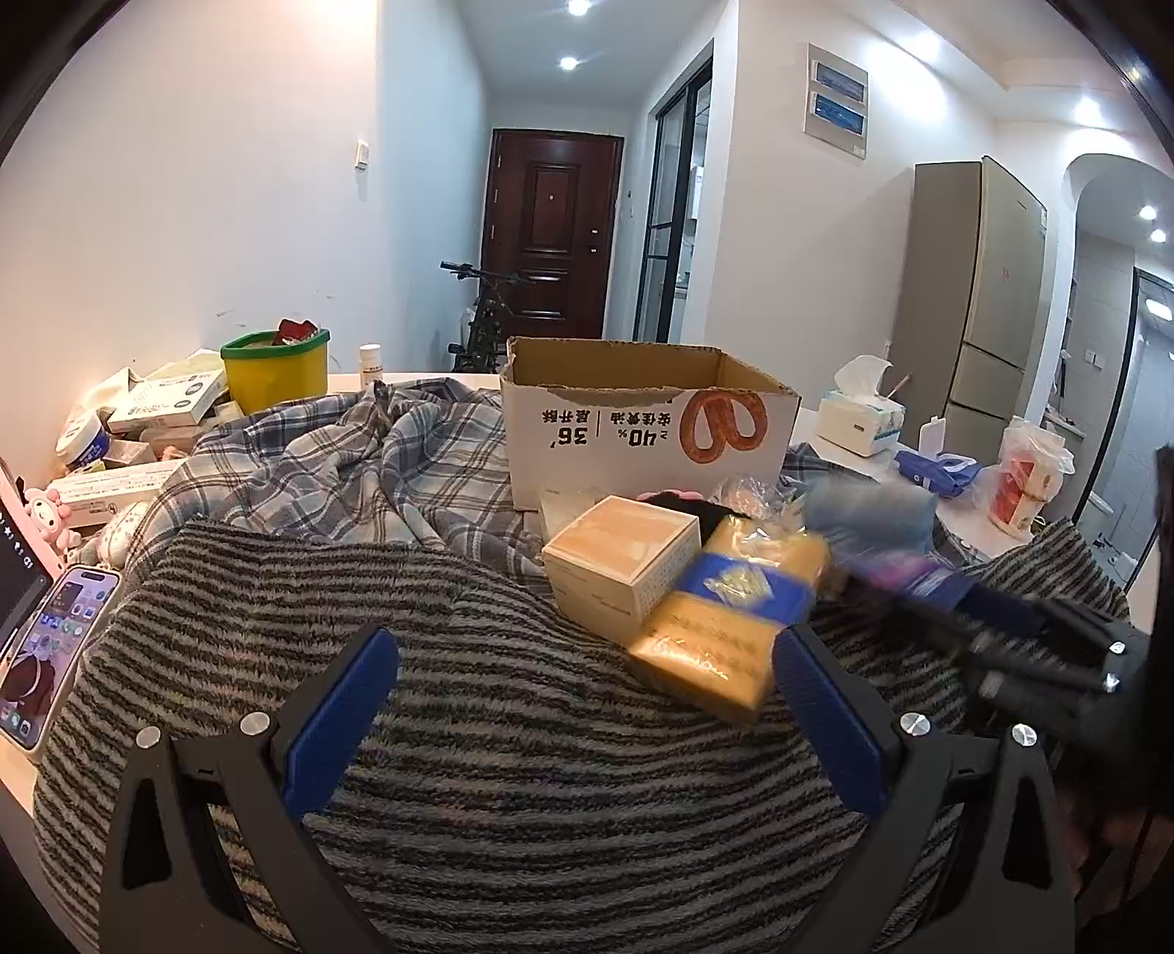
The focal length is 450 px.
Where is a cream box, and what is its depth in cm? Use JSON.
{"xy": [624, 566], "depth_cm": 17.4}
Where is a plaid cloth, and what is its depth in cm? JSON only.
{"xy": [353, 461], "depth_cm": 33.4}
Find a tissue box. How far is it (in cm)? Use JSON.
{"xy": [859, 417], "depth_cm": 51.0}
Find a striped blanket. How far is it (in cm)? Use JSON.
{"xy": [441, 661], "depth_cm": 14.4}
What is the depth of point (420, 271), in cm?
194.0
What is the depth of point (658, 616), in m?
0.168
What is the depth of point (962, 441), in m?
1.393
